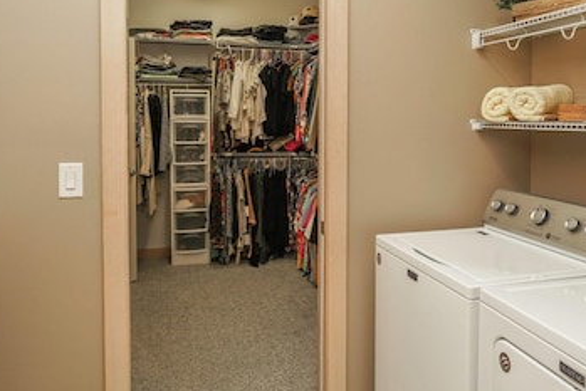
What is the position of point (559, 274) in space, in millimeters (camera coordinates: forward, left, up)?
(1497, -818, -235)

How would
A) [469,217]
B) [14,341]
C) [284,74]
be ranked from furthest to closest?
[284,74] → [469,217] → [14,341]

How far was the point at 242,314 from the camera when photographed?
361cm

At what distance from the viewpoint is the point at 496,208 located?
2086mm

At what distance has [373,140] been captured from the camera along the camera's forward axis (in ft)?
6.77

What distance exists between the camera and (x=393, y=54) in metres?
2.03

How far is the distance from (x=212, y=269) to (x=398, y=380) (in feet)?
9.84

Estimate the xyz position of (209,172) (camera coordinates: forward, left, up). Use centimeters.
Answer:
(472, 77, 24)

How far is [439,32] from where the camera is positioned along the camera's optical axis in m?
2.07

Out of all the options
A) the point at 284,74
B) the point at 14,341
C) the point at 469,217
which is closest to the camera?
the point at 14,341

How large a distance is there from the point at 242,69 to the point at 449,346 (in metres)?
3.54

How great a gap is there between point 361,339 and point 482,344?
0.86 metres

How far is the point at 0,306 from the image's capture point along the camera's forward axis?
186cm

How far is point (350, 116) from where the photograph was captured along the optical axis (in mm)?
2021

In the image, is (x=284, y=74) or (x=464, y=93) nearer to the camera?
(x=464, y=93)

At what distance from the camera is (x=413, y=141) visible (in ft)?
6.92

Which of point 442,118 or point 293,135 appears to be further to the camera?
point 293,135

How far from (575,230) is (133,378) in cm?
228

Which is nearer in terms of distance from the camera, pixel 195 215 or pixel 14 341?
pixel 14 341

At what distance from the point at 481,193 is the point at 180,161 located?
3142 millimetres

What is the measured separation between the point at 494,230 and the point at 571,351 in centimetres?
105

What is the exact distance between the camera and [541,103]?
175 centimetres

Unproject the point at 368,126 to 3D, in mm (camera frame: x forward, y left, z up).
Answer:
(2048, -324, 296)
